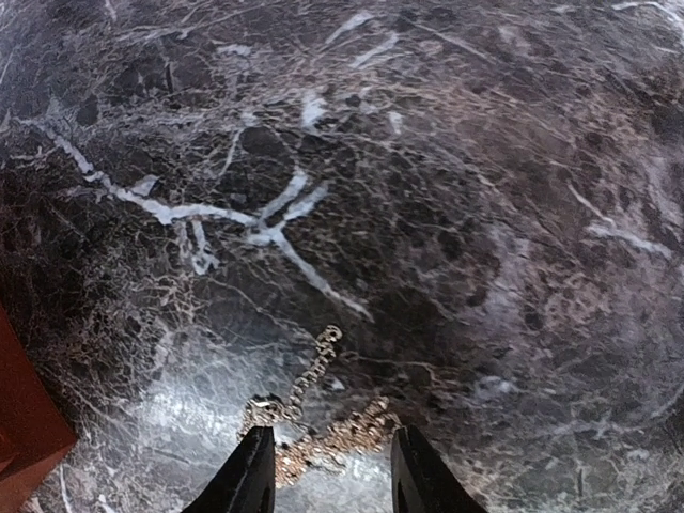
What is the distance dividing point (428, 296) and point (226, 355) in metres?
0.076

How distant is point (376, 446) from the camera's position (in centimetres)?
12.1

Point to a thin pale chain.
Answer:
(342, 434)

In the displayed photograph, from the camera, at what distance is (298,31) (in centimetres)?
13.0

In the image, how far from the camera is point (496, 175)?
0.390 ft

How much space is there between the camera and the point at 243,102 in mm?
132

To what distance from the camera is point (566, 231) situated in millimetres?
115

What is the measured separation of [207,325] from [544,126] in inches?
5.83

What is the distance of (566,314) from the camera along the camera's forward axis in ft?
0.373

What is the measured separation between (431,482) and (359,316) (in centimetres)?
6.6

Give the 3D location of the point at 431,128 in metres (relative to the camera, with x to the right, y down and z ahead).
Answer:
(0.036, -0.046, 0.122)

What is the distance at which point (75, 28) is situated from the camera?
0.149 m

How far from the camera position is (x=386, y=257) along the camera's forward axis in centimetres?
12.3

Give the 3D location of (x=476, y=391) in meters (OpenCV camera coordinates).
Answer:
(0.051, 0.048, 0.117)

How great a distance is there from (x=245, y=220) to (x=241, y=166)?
0.021 meters
